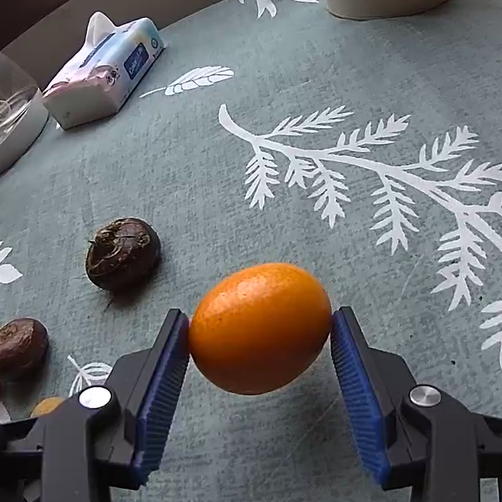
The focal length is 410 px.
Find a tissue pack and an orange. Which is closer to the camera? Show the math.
Tissue pack: pixel (98, 79), depth ≈ 35.5 cm
Orange: pixel (262, 326), depth ≈ 11.0 cm
Comparison: 11.0 < 35.5
Answer: orange
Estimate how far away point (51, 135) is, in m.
0.422
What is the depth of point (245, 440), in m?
0.134
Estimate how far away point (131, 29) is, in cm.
40.6
